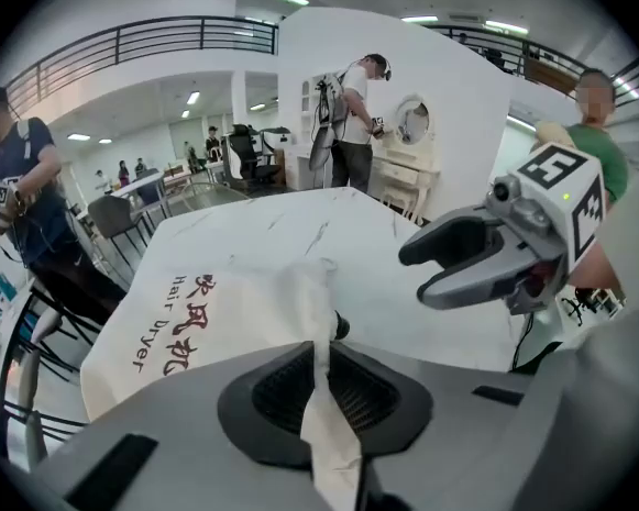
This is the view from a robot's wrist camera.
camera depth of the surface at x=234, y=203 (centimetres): 49.1
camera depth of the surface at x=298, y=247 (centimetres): 33.3
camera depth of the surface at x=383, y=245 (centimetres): 35.6
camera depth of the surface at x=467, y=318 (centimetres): 21.3
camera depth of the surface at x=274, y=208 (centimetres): 47.3
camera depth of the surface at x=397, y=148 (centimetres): 180.1
